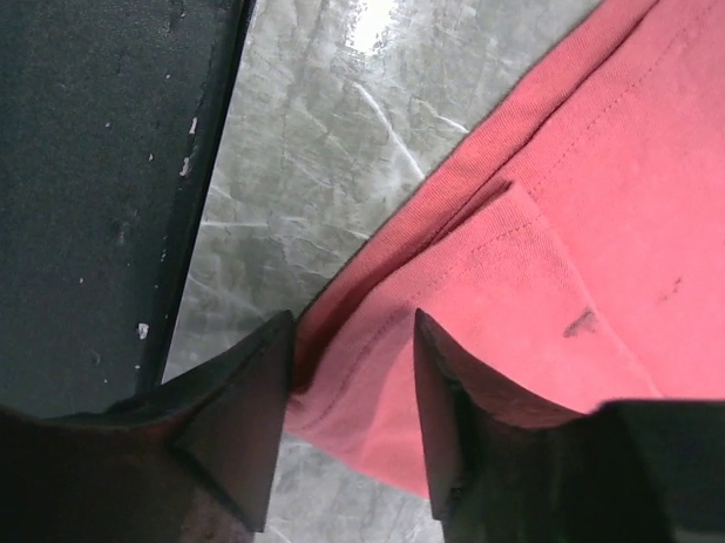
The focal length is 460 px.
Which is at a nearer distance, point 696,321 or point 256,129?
point 256,129

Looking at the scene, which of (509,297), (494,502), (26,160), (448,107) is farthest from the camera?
(509,297)

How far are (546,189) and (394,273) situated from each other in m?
0.06

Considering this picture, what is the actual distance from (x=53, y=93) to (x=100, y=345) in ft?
0.23

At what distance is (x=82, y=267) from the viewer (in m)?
0.13

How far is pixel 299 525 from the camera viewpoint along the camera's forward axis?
0.20 meters

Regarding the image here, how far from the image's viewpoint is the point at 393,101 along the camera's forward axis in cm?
12.9

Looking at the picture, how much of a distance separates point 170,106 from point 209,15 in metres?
0.02

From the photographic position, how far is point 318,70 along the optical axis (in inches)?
4.77

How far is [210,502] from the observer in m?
0.08

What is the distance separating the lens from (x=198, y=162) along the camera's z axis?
12.3 cm

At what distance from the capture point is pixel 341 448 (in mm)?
183

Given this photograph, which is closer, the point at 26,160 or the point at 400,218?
the point at 26,160

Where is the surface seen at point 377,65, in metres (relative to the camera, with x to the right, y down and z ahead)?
(0.004, -0.056, 0.124)

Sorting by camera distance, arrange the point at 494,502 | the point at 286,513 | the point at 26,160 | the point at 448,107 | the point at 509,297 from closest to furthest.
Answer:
1. the point at 494,502
2. the point at 26,160
3. the point at 448,107
4. the point at 509,297
5. the point at 286,513

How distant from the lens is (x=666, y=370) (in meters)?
0.21

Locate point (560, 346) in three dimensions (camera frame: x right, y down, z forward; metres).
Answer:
(0.082, 0.031, 0.189)

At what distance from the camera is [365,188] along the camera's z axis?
0.14 metres

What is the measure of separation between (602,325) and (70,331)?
193mm

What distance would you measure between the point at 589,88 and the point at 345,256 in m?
0.09

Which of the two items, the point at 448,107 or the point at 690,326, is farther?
the point at 690,326

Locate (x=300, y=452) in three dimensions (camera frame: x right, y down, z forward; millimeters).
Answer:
(-24, 70, 179)

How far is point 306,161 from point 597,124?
96 millimetres
